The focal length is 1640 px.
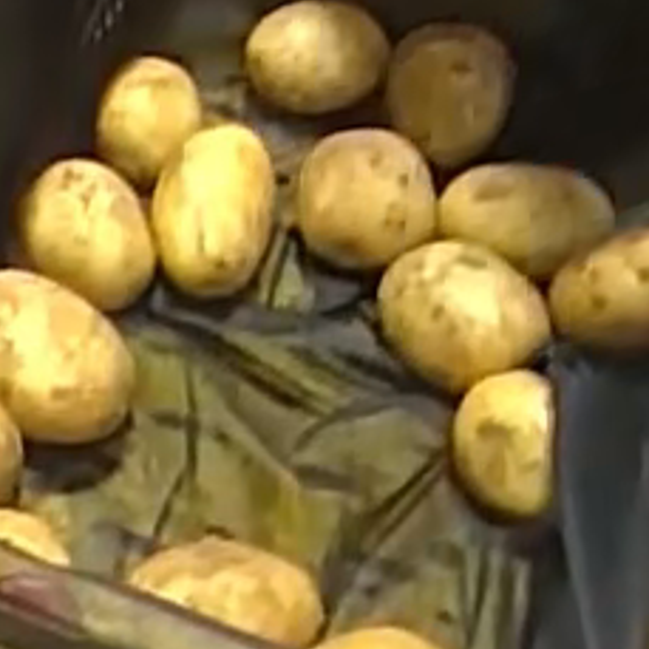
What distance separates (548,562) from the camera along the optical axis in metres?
0.79

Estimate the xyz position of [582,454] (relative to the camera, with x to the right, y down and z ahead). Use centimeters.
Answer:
(11.5, 5.8, 74.8)

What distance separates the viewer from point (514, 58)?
1004mm

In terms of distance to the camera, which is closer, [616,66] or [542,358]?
[542,358]

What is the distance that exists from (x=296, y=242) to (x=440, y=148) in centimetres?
10.9

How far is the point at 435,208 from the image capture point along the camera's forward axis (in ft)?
2.94

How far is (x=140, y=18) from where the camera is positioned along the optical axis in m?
1.01

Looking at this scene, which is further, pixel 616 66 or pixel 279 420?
pixel 616 66

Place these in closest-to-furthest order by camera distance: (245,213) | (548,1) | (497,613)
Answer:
(497,613), (245,213), (548,1)

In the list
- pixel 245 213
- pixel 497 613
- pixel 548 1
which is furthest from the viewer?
pixel 548 1

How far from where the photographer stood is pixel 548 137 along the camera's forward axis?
102.5 centimetres

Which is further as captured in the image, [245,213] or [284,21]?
[284,21]

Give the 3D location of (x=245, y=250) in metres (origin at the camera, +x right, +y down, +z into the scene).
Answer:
(-0.042, -0.039, 0.869)

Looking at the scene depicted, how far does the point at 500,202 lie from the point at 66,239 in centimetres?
23.3

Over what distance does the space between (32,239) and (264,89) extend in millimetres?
220

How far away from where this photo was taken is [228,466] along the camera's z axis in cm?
81.6

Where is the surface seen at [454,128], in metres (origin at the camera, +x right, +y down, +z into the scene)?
(0.074, -0.113, 0.961)

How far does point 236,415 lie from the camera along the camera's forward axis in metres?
0.84

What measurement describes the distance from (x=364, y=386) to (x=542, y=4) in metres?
0.27

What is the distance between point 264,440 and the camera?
83.0cm

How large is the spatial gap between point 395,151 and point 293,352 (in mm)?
128

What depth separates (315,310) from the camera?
88.9 cm

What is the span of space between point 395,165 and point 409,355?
10.9 centimetres
